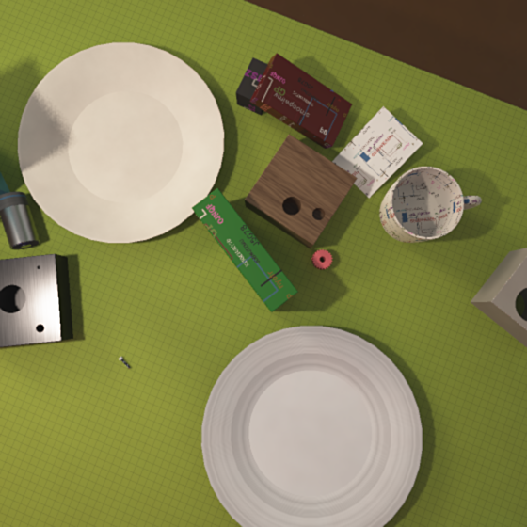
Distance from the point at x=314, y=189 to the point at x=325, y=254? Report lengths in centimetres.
7.7
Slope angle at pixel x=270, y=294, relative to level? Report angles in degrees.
0
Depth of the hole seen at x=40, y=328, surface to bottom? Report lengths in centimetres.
1.6
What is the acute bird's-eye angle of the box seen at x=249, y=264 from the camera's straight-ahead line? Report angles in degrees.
41
